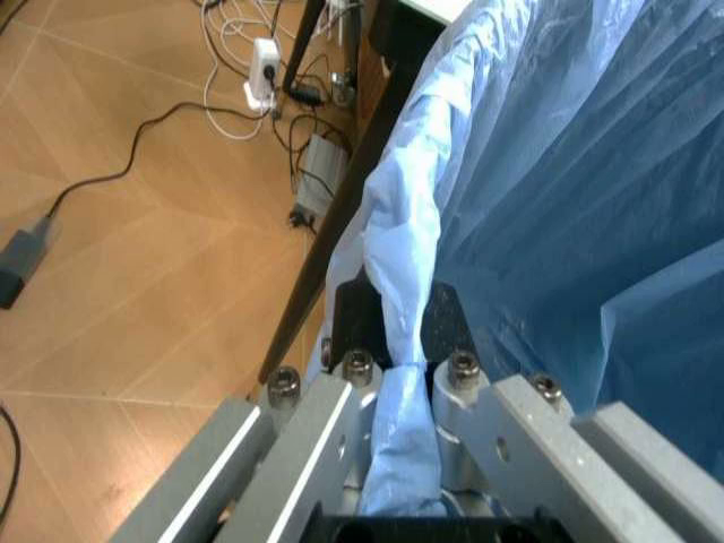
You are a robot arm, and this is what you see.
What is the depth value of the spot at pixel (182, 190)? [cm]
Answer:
101.1
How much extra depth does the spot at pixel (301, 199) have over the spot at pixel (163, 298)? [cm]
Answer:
23.8
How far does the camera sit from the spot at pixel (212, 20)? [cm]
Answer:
133.4
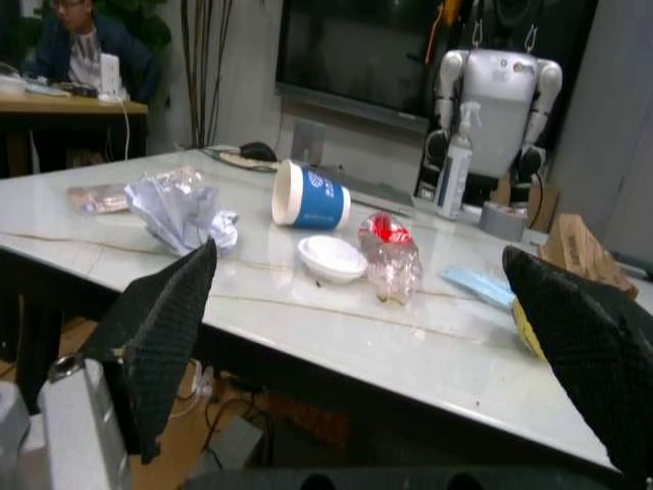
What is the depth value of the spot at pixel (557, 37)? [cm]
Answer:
205.7
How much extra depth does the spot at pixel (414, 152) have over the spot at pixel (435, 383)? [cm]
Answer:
221.9
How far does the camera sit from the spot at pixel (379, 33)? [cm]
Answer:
230.7
